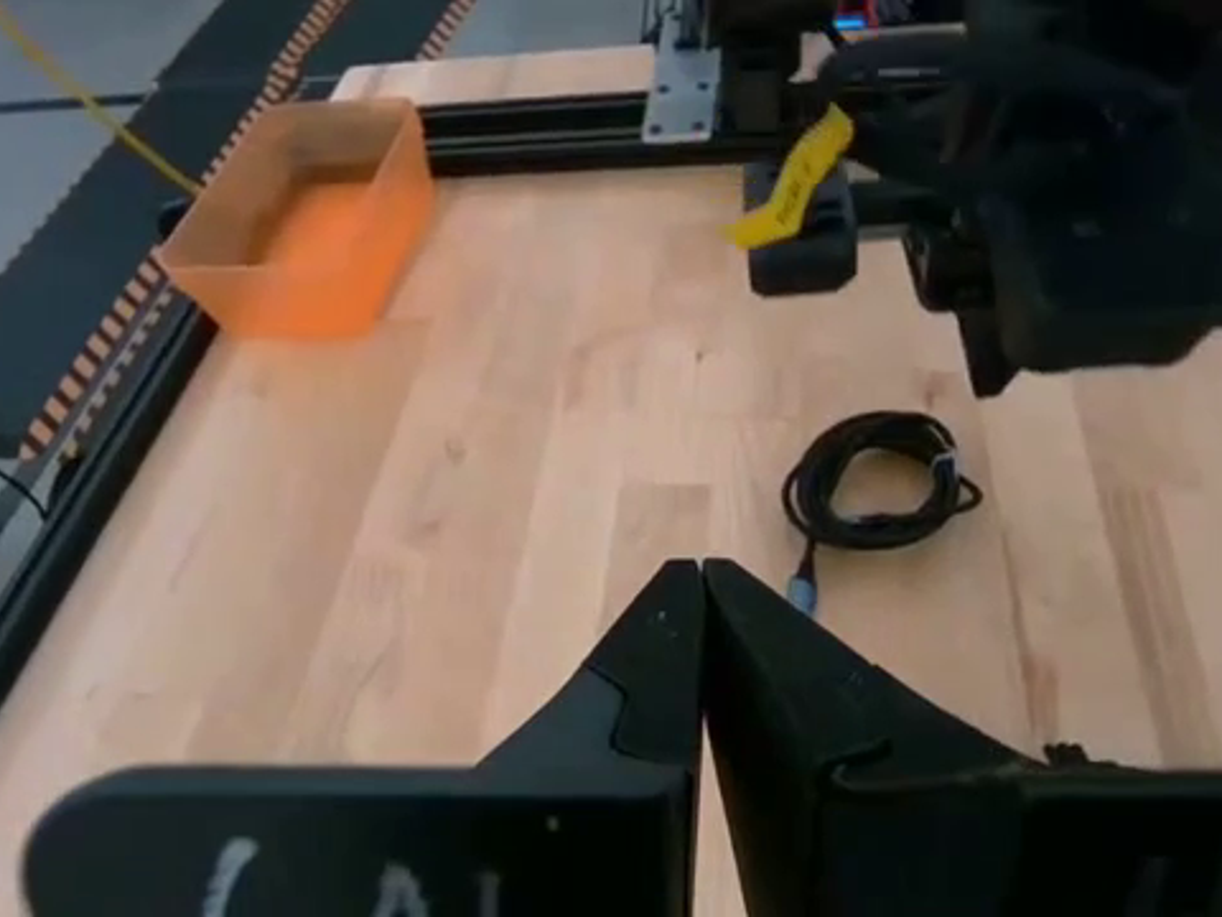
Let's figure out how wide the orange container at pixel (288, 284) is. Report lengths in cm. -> 20.7 cm wide.
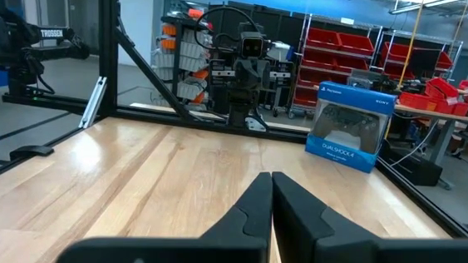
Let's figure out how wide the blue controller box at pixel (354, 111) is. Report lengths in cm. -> 16.2 cm wide.
